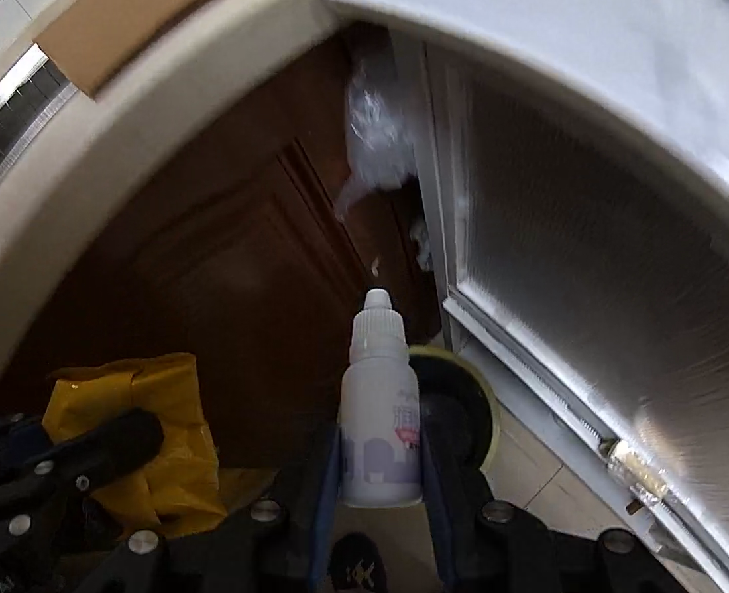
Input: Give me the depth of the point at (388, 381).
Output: 0.117 meters
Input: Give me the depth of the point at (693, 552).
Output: 0.263 meters
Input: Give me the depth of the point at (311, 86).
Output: 0.204 meters
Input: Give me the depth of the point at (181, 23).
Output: 0.151 meters
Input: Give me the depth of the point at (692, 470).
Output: 0.245 meters
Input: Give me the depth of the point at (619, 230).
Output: 0.165 meters
